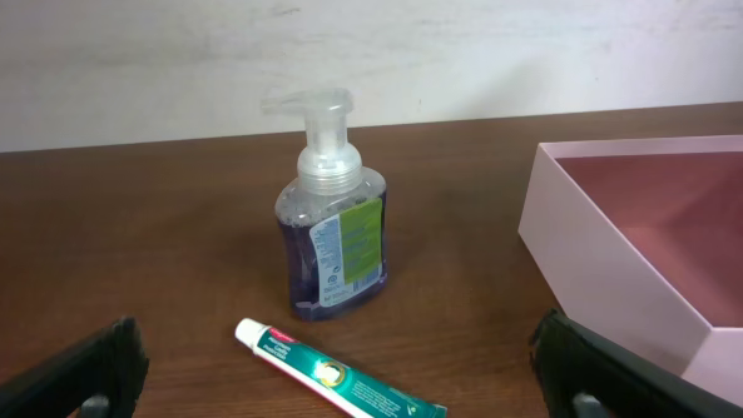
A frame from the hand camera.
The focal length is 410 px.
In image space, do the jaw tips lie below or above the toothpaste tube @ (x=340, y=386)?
Above.
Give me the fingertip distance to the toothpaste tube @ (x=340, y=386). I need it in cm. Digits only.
17.0
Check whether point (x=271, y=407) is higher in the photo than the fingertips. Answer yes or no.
No.
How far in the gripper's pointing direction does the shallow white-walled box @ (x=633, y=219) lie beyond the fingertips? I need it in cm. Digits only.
25.3
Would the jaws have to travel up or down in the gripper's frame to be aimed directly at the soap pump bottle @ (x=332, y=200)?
down
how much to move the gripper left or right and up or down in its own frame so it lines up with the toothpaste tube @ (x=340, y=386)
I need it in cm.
left: 0.1; down: 14.0
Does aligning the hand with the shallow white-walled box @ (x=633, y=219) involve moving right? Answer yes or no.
Yes.
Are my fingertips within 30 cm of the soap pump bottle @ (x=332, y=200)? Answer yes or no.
Yes.
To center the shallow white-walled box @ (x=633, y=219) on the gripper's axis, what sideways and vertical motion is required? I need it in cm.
right: 26.8; down: 11.3
